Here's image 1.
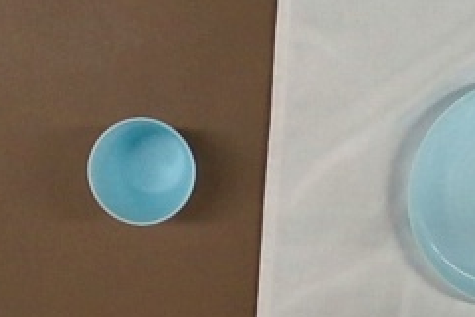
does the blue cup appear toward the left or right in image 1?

Left.

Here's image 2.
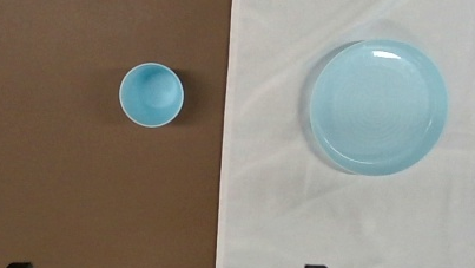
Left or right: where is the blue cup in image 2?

Left.

